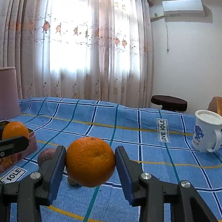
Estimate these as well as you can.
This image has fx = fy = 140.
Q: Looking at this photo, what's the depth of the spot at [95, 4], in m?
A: 1.266
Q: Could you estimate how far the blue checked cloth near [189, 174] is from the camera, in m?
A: 0.234
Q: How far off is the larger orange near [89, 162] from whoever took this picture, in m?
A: 0.102
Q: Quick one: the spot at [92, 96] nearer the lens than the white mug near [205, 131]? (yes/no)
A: no
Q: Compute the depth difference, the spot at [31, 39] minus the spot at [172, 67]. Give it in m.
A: -1.366
